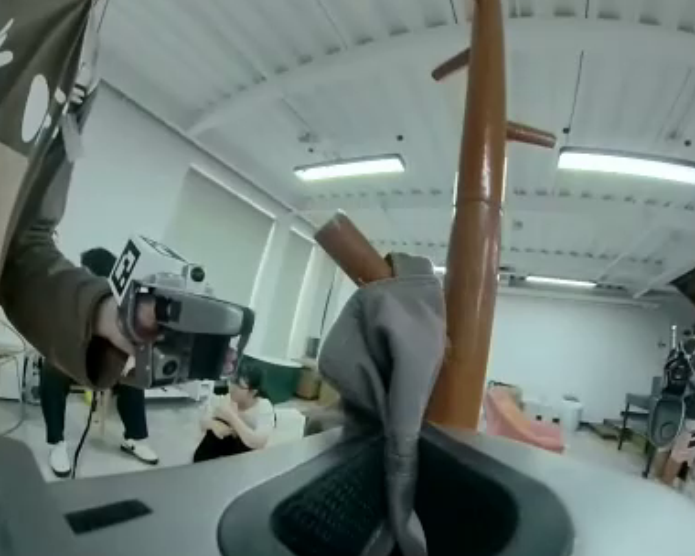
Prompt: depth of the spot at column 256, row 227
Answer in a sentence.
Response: In this image, the depth of the spot at column 256, row 227 is roughly 405 cm.

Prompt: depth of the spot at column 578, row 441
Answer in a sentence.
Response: In this image, the depth of the spot at column 578, row 441 is roughly 286 cm.

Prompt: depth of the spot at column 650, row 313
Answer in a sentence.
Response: In this image, the depth of the spot at column 650, row 313 is roughly 321 cm.

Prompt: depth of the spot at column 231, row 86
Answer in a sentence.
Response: In this image, the depth of the spot at column 231, row 86 is roughly 219 cm.

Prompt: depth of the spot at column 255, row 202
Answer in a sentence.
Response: In this image, the depth of the spot at column 255, row 202 is roughly 386 cm.

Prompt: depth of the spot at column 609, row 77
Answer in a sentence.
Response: In this image, the depth of the spot at column 609, row 77 is roughly 104 cm.

